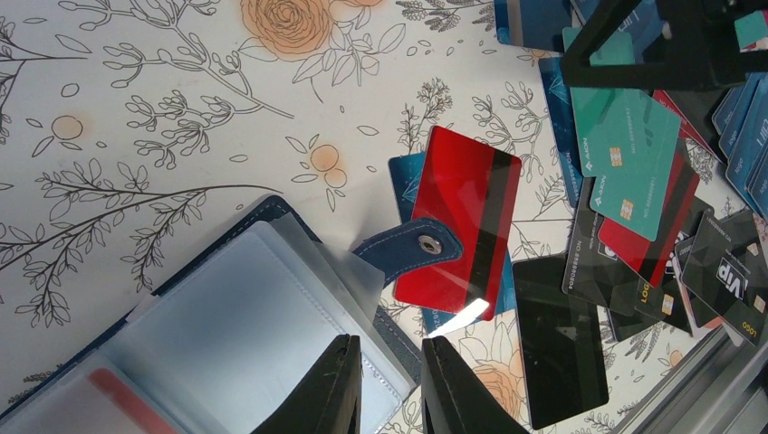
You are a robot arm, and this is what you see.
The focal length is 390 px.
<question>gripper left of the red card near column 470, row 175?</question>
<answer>Yes.</answer>
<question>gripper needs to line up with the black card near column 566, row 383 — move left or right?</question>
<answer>Right.</answer>
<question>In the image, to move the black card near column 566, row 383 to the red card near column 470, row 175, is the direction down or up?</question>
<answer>Up.</answer>
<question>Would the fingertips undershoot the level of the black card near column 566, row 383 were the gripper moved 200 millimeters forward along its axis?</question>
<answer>No.</answer>
